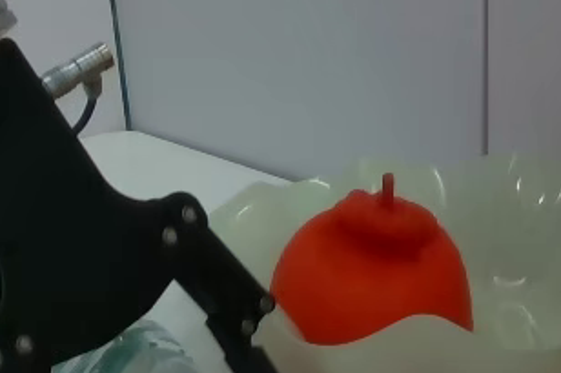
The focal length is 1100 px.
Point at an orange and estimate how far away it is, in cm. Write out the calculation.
Position in the image: (372, 273)
Edge pixels: (275, 269), (457, 248)
Apparent size = √((457 − 275)² + (269 − 248)²) = 183 px
Real size ≈ 7.6 cm
Depth = focal length × real size / apparent size = 1100 × 7.6 / 183 = 45.7 cm
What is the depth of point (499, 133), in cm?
56.7
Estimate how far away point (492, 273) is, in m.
0.53
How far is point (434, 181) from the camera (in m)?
0.55
